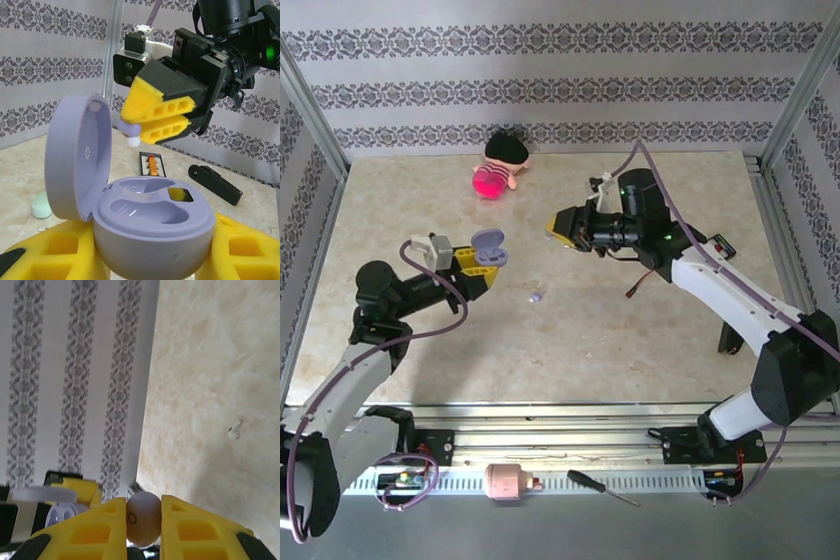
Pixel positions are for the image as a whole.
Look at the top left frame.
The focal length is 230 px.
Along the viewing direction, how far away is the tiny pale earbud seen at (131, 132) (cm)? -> 19.5 cm, roughly.
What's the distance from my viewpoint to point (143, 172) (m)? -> It's 0.607 m away.
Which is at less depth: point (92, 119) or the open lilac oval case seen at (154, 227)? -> Should be the open lilac oval case seen at (154, 227).
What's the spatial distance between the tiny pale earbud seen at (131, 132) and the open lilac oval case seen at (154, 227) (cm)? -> Looks like 13.8 cm.
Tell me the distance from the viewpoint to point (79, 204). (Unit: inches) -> About 2.7 in.
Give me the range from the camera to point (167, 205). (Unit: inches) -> Looks like 3.0 in.
